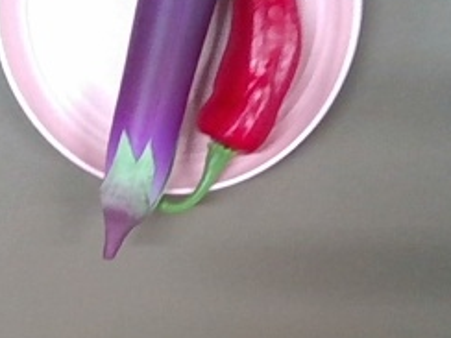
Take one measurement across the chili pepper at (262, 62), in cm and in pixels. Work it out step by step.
Actual size ≈ 3.9 cm
Opposite edges: (224, 51), (295, 73)
Size in the image = √((295 - 224)² + (73 - 51)²) = 74 px
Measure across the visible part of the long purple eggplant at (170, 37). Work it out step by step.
Actual size ≈ 3.7 cm
Opposite edges: (132, 28), (202, 46)
Size in the image = √((202 - 132)² + (46 - 28)²) = 72 px
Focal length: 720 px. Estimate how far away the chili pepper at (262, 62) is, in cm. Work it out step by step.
Distance from the camera = focal length × actual size / size in the image = 720 × 3.9 / 74 = 37.9 cm
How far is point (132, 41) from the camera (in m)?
0.371
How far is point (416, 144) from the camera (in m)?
0.419
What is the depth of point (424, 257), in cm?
43.8
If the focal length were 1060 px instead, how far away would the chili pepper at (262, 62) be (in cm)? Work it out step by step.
Distance from the camera = focal length × actual size / size in the image = 1060 × 3.9 / 74 = 55.9 cm
